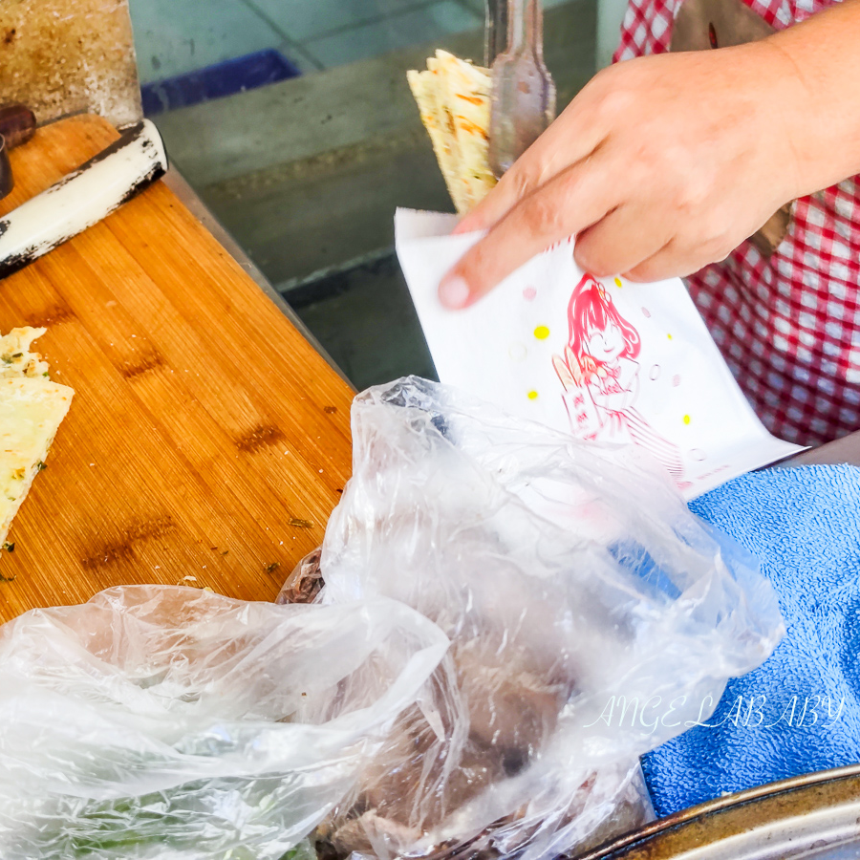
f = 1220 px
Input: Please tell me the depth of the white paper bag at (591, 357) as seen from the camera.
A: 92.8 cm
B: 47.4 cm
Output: B
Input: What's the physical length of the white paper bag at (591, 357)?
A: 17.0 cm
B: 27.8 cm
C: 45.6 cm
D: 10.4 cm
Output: A
